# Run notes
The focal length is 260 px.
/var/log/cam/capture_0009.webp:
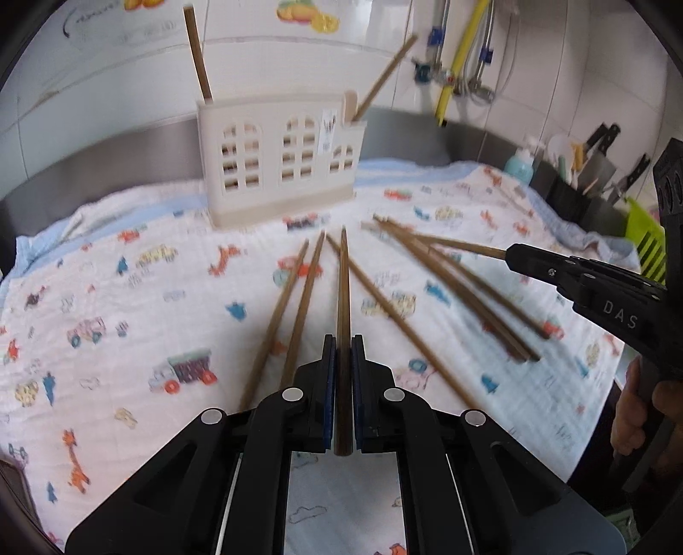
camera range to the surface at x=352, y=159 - 12.0 in.
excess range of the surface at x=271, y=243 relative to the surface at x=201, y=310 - 2.8 in.
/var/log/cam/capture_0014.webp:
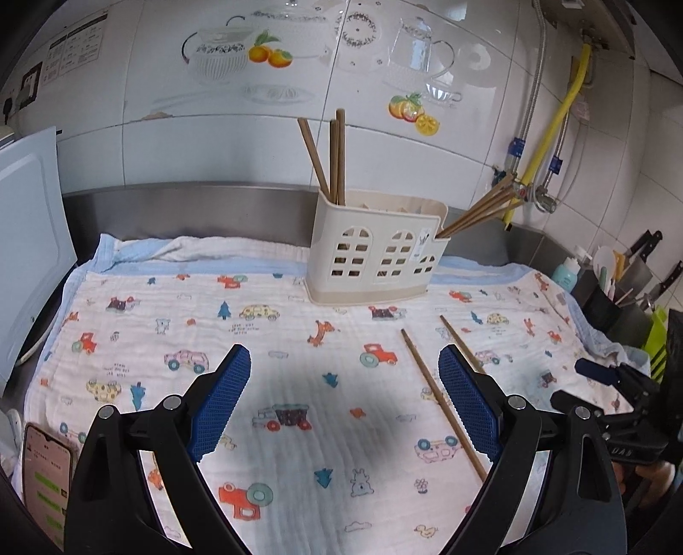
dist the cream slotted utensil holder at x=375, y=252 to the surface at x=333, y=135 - 6.1 in.
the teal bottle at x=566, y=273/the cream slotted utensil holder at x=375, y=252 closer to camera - The cream slotted utensil holder.
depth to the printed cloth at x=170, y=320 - 10.5 in.
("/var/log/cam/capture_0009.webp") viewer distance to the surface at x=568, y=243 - 14.5 in.
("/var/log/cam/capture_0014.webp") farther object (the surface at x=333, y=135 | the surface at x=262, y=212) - The surface at x=262, y=212.
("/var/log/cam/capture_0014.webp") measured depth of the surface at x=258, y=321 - 11.9 in.
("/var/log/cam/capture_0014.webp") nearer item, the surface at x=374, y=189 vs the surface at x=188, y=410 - The surface at x=188, y=410.
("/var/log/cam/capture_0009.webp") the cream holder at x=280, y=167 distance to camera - 9.9 in.
